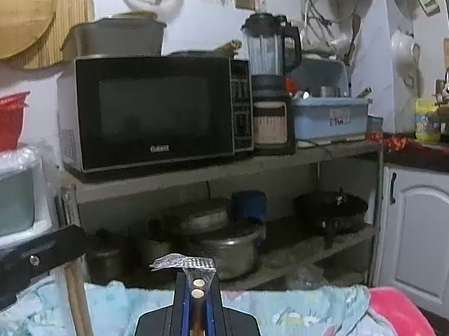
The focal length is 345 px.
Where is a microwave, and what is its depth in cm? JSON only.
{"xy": [155, 113], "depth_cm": 77.2}
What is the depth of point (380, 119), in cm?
130.5
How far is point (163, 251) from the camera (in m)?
1.06
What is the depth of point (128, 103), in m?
0.74
